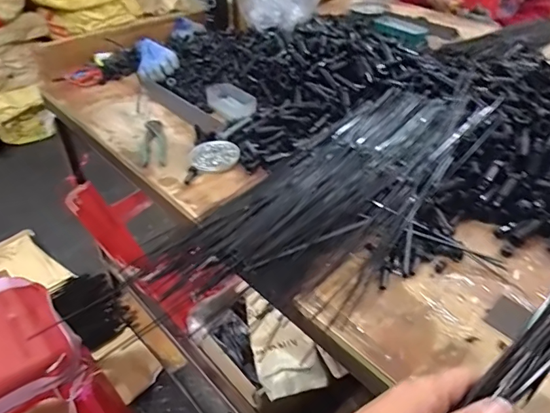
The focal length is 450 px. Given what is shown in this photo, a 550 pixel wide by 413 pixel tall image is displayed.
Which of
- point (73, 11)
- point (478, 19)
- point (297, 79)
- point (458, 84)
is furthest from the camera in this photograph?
point (73, 11)

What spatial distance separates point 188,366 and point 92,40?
91.0cm

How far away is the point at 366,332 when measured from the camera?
53.9 cm

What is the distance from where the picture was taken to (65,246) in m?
1.791

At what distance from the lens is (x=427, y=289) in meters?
0.597

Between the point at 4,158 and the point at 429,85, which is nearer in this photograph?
the point at 429,85

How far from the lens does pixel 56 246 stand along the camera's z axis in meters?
1.786

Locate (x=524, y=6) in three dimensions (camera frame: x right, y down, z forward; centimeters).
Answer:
(78.5, -62.6, 151.3)

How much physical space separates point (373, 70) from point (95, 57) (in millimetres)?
662

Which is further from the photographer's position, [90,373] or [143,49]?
[143,49]

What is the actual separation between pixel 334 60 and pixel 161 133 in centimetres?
40.0

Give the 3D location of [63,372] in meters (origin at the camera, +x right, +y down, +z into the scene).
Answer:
(-0.404, 0.316, 0.830)

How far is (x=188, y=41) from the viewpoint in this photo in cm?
116.8

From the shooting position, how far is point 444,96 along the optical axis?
844 millimetres

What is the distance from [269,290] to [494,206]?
14.38 inches

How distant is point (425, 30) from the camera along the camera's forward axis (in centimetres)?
125.8

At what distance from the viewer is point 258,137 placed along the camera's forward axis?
0.849m

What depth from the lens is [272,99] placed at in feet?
3.114

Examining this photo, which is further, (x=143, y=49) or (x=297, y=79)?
(x=143, y=49)

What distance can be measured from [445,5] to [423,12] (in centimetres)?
8.0

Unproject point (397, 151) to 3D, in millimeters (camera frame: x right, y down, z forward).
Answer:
(194, -86, 744)

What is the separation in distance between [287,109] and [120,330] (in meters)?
0.900

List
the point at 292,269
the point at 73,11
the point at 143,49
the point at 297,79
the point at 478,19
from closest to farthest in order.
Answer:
1. the point at 292,269
2. the point at 297,79
3. the point at 143,49
4. the point at 478,19
5. the point at 73,11
